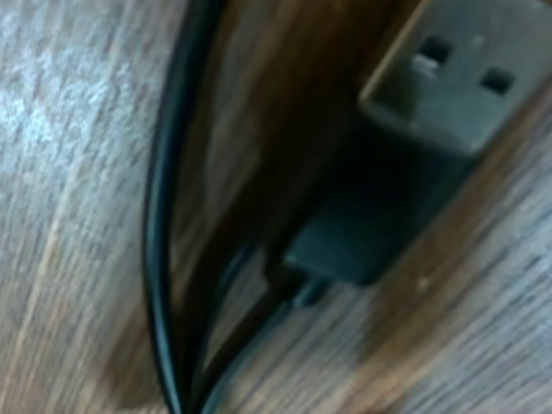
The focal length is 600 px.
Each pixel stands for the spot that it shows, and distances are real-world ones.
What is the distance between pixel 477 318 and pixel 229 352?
0.033 m

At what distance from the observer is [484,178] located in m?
0.066

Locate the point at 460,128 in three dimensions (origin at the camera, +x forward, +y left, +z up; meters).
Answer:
(0.054, -0.016, 0.007)

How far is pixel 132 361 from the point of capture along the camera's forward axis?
0.094 meters

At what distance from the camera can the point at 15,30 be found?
0.208 ft

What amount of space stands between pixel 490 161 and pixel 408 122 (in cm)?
1.5

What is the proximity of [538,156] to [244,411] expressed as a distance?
0.060 m

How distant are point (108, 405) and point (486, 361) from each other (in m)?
0.063

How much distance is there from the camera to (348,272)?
63 millimetres

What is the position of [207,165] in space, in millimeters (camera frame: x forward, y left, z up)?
(69, 8, 5)

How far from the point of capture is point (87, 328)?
9.1 cm

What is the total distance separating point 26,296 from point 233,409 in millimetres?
38

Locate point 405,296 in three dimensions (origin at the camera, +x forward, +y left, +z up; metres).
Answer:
(0.077, -0.016, -0.011)

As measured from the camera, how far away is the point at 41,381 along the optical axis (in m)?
0.101

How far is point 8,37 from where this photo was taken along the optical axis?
64 millimetres

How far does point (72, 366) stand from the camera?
3.81 inches

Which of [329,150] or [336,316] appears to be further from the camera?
[336,316]

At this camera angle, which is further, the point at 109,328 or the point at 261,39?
the point at 109,328

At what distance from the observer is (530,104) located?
61 mm

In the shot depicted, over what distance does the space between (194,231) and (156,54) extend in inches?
0.89

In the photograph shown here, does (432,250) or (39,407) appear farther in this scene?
(39,407)

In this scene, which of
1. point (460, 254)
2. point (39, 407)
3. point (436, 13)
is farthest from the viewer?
point (39, 407)

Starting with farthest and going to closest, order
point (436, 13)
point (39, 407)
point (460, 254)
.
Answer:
1. point (39, 407)
2. point (460, 254)
3. point (436, 13)
